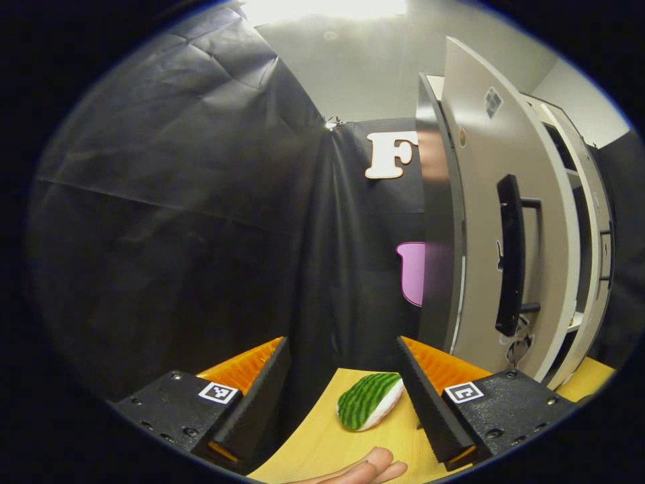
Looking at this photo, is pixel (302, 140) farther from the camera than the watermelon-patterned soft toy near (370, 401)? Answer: Yes
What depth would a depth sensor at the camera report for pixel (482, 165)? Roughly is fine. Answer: 24 centimetres
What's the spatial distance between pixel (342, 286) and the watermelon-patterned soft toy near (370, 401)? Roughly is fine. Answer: 56 centimetres
